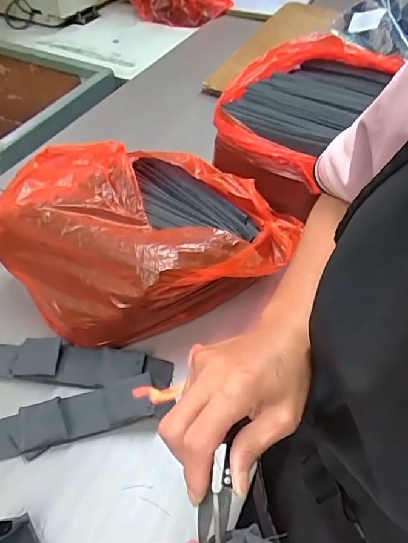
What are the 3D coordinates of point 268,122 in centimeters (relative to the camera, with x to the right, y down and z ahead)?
(8.4, -19.4, 53.3)

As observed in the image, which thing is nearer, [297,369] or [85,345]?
[297,369]

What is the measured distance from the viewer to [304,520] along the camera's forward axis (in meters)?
0.332

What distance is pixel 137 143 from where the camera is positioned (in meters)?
0.905

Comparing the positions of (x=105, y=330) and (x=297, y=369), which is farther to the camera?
(x=105, y=330)

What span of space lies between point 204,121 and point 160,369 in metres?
0.649

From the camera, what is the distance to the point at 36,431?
45.2cm

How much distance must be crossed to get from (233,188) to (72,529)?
41.5 centimetres

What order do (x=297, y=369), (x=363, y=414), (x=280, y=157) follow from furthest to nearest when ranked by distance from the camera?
(x=280, y=157) > (x=297, y=369) > (x=363, y=414)

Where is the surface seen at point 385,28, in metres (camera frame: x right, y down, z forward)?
(0.433, -0.579, 0.968)

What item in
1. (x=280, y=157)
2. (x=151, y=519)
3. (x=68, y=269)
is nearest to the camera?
(x=151, y=519)

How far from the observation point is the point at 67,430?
0.453m

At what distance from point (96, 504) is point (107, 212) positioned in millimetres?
308

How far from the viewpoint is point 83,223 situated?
468 millimetres

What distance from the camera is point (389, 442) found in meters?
0.190

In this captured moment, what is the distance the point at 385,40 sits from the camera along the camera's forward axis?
37.67 inches

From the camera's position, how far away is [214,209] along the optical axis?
1.753 ft

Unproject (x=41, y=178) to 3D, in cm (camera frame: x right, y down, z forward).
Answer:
(-19.3, -11.1, 49.4)

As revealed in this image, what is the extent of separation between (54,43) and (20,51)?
4.34 inches

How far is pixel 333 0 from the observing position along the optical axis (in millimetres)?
1429

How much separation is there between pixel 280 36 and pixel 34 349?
3.590 ft

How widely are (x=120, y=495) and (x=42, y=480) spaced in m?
0.085
